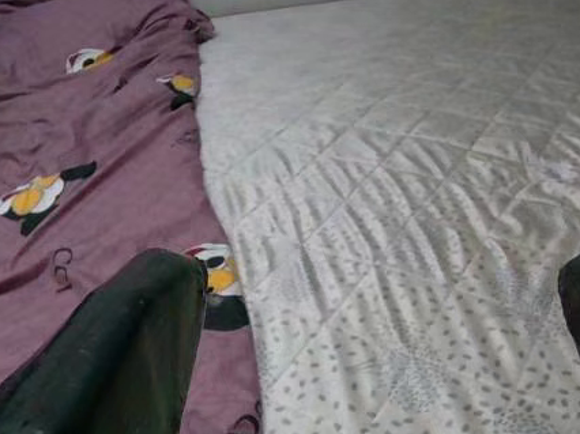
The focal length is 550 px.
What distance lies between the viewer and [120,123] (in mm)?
863

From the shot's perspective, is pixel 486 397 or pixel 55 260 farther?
pixel 55 260

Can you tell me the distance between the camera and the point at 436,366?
47.9 centimetres

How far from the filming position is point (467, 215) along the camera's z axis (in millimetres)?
639

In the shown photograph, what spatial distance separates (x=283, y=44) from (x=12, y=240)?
0.680 meters

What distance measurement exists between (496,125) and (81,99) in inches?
25.94

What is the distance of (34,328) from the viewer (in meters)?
0.559

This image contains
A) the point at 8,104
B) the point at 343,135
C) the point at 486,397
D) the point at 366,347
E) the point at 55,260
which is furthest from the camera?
the point at 8,104

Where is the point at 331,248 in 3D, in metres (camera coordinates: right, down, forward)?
(0.048, 0.036, 0.626)

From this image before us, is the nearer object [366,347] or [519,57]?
[366,347]

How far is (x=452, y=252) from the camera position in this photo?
1.946ft

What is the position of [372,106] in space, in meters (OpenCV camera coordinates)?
(0.134, -0.177, 0.888)

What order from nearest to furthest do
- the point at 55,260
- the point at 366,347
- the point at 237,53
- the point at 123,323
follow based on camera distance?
the point at 123,323 → the point at 366,347 → the point at 55,260 → the point at 237,53

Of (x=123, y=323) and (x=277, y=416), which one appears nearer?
(x=123, y=323)

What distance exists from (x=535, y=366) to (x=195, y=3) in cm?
114.9

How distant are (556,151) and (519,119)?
10.2 cm

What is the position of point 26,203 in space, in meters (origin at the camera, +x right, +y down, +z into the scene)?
(-0.330, -0.017, 0.737)

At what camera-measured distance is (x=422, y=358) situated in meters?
0.489

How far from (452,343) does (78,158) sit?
567 mm

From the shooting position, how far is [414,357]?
1.610 feet

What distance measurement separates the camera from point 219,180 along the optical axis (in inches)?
30.08

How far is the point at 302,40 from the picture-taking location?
1159mm

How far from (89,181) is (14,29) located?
1.798 feet
